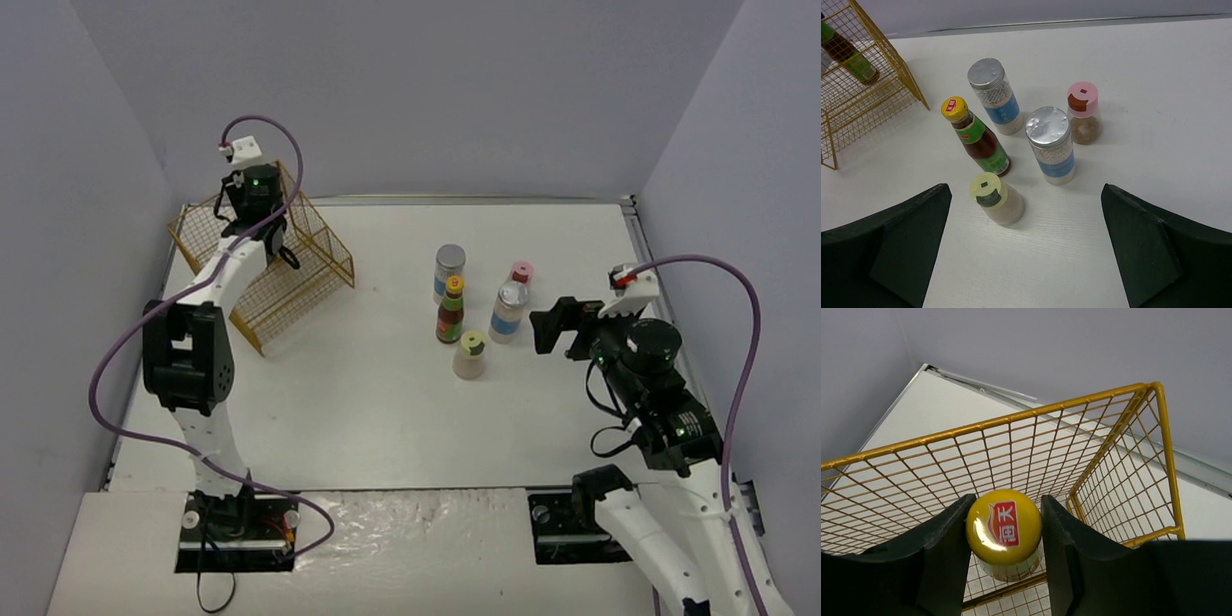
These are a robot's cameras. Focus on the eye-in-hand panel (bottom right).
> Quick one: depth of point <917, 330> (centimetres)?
40.3 centimetres
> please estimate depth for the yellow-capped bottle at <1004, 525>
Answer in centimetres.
11.7 centimetres
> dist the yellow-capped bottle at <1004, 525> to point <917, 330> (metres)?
0.396 metres
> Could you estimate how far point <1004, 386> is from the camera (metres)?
0.433 metres
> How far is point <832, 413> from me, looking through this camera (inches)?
14.0 inches
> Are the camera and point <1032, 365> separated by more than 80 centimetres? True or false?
False
